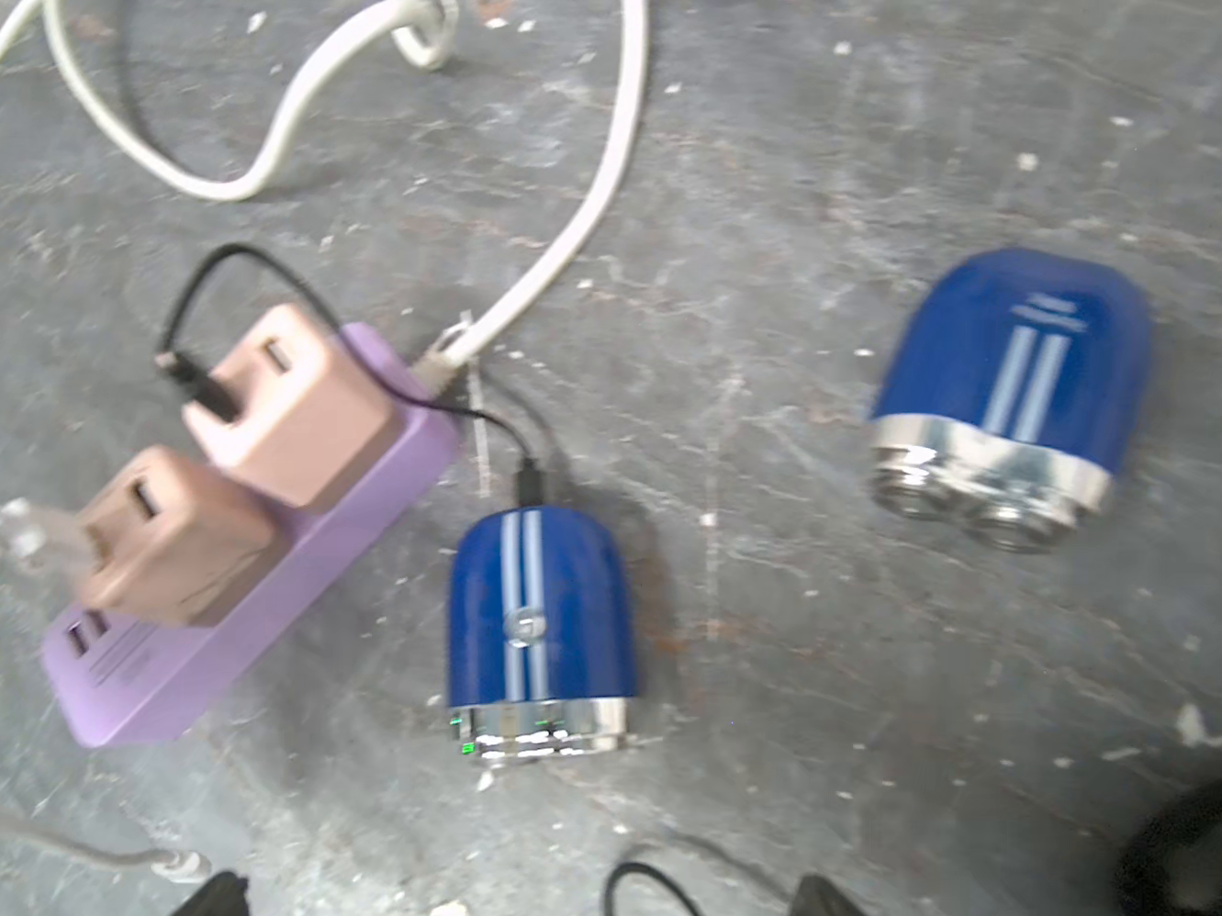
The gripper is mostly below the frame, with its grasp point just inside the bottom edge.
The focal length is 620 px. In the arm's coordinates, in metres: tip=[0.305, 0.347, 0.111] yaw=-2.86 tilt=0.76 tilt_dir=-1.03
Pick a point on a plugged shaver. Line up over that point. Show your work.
Plugged shaver: at (540, 626)
Spot straight below the gripper: (607, 816)
Error right in the picture ≈ -0.014 m
Error up in the picture ≈ 0.050 m
Picture right, in the arm's axes = (cos(yaw), sin(yaw)) = (cos(-2.86), sin(-2.86)) = (-0.961, -0.278)
Picture up, in the arm's axes = (-sin(yaw), cos(yaw)) = (0.278, -0.961)
Move = error right * picture right + error up * picture up = -0.014 * (-0.961, -0.278) + 0.050 * (0.278, -0.961) = (0.027, -0.044) m
Goal = tip + move = (0.305, 0.347) + (0.027, -0.044) = (0.332, 0.303) m
Distance to move = sqrt(0.027^2 + (-0.044)^2) = 0.052 m
Lined up already (within 0.02 m)? 0.052 >= 0.02, so no
